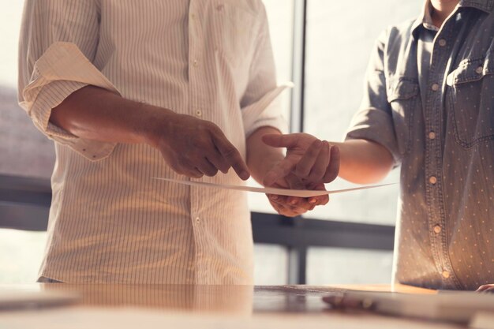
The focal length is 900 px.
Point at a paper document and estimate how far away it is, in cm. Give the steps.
Position in the image: (271, 188)
Opposite edges: (155, 177), (392, 184)
Span in pixels = sqrt((392 - 155)^2 + (184 - 177)^2) = 237 px
Actual span ≈ 32.0 cm
Depth = focal length * actual span / span in pixels = 900 * 32.0 / 237 = 121.5 cm
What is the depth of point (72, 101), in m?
1.298
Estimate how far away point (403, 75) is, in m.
1.482
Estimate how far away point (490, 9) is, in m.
1.417
